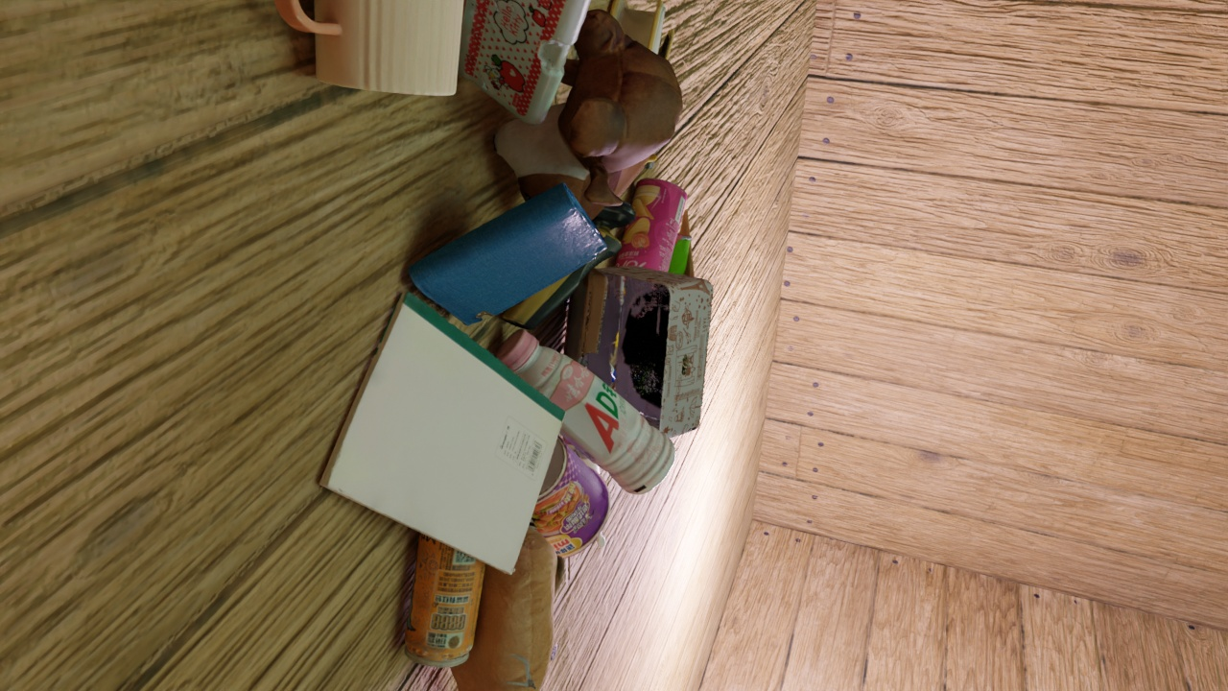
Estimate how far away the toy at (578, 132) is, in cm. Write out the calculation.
Opposite edges: (642, 43), (525, 199)
Physical size across the view ≈ 15.9 cm
Apparent size = √((642 − 525)² + (199 − 43)²) = 195 px
Focal length ≈ 880 px
Depth = focal length × physical size / apparent size = 880 × 15.9 / 195 = 71.8 cm
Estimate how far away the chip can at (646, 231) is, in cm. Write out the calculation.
Opposite edges: (665, 180), (642, 268)
Physical size across the view ≈ 11.5 cm
Apparent size = √((665 − 642)² + (268 − 180)²) = 91 px
Depth = focal length × physical size / apparent size = 880 × 11.5 / 91 = 111.2 cm
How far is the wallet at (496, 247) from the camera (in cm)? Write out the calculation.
Opposite edges: (429, 299), (584, 210)
Physical size across the view ≈ 13.6 cm
Apparent size = √((584 − 429)² + (299 − 210)²) = 179 px
Depth = focal length × physical size / apparent size = 880 × 13.6 / 179 = 66.9 cm
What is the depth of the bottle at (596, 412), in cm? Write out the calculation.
Opposite edges: (506, 340), (664, 477)
Physical size across the view ≈ 19.9 cm
Apparent size = √((664 − 506)² + (477 − 340)²) = 209 px
Depth = focal length × physical size / apparent size = 880 × 19.9 / 209 = 83.8 cm
